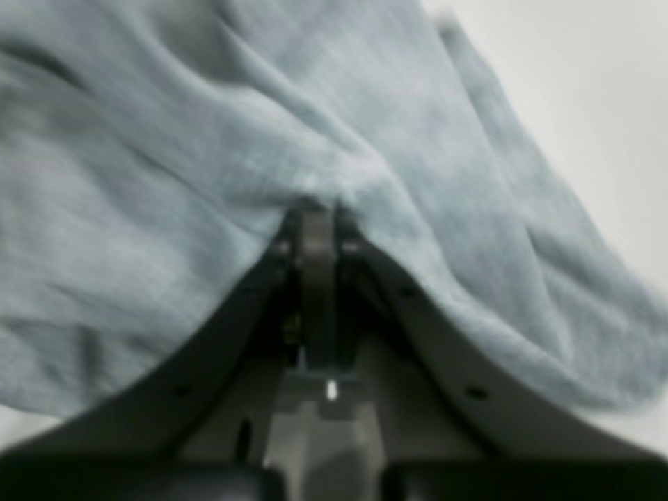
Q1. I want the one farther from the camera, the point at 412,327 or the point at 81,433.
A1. the point at 412,327

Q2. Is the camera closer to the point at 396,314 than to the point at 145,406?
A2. no

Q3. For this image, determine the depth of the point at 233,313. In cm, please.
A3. around 7.7 cm

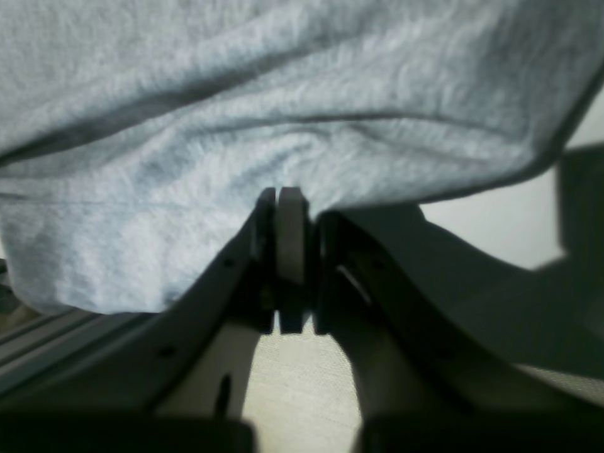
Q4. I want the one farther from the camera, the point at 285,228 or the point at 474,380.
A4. the point at 285,228

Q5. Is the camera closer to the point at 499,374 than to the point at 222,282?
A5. yes

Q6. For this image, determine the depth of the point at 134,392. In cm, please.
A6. around 4.9 cm

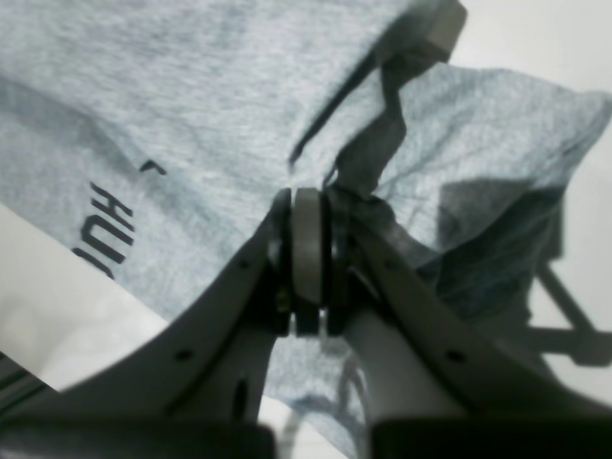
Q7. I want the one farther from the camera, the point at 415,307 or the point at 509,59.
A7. the point at 509,59

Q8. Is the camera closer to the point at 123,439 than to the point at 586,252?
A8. yes

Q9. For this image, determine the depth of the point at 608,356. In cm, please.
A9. around 16.4 cm

